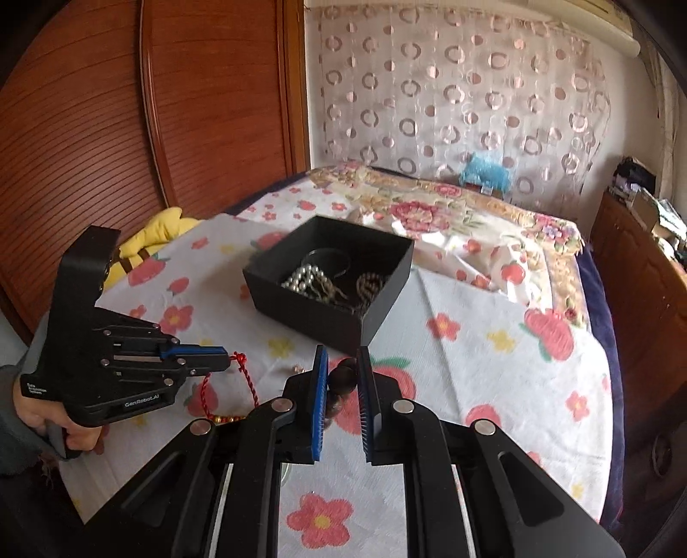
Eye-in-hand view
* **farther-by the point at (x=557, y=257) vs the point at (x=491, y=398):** 61.3 cm
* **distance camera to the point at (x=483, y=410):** 18.1 cm
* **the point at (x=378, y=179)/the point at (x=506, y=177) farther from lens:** the point at (x=506, y=177)
